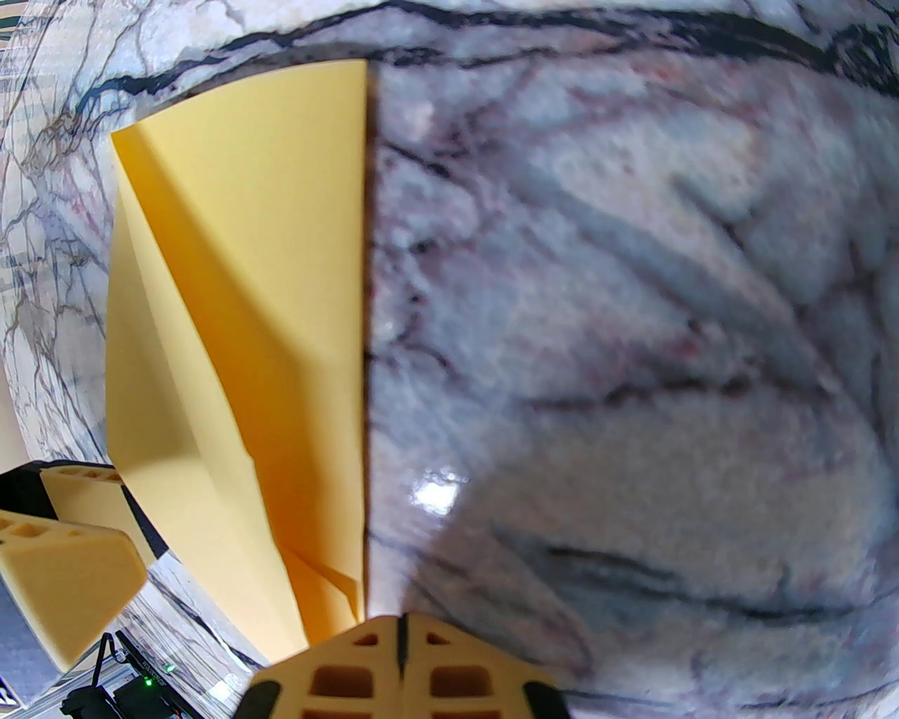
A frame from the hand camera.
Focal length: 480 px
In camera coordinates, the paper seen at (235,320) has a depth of 88 mm.
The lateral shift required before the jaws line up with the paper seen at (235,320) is 36 mm to the left.
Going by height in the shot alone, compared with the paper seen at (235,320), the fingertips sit lower.
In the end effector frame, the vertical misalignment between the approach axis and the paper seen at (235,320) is 52 mm up.
